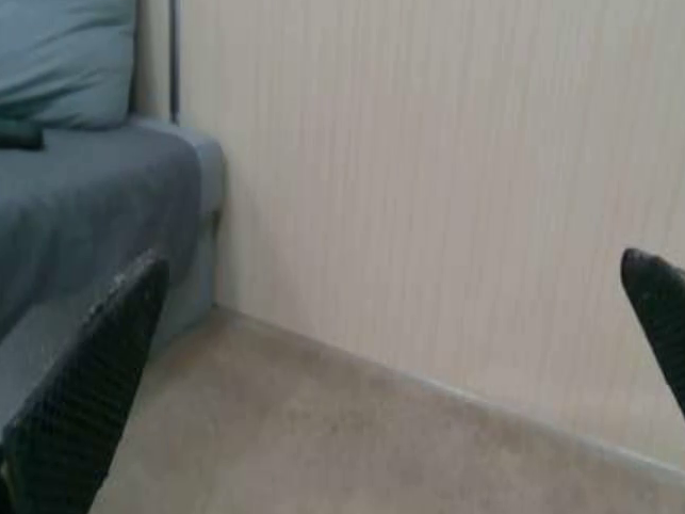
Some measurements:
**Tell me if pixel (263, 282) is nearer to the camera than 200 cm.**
yep

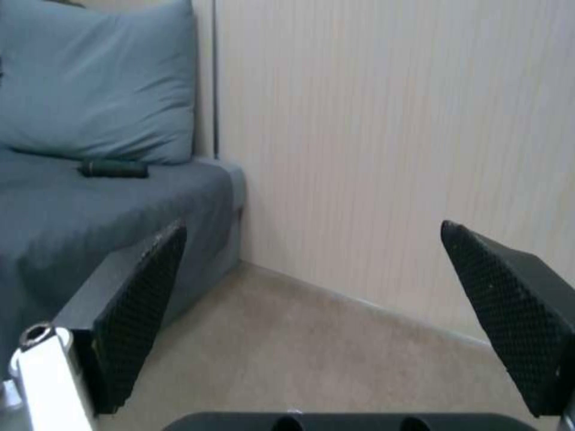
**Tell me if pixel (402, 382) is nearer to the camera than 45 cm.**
nope

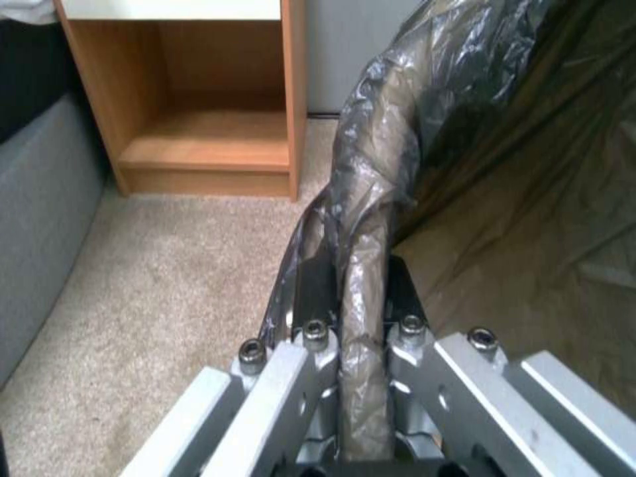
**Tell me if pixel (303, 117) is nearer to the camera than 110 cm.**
yep

